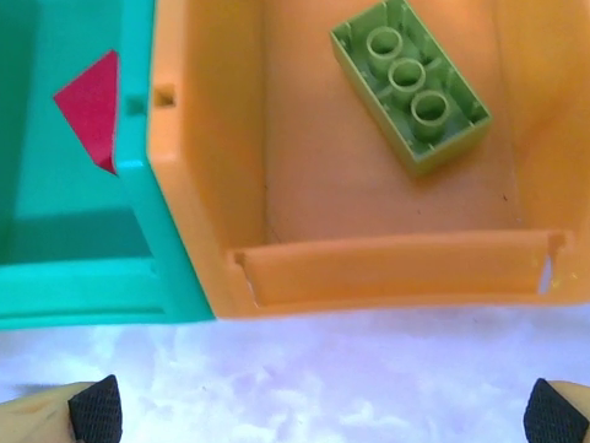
The scene depth at point (253,212) is 182mm.
Going straight from point (206,239) to point (60,293) covers 66mm.
Comparing how far point (153,383) and point (60,293) are from the camera, the nearer is point (60,293).
From point (9,349) to point (274,409) it is 124mm.
The distance from the camera to point (274,409) comes out to 184mm.
In the real scene, point (320,91) and point (253,212) are separated by 63mm, point to point.
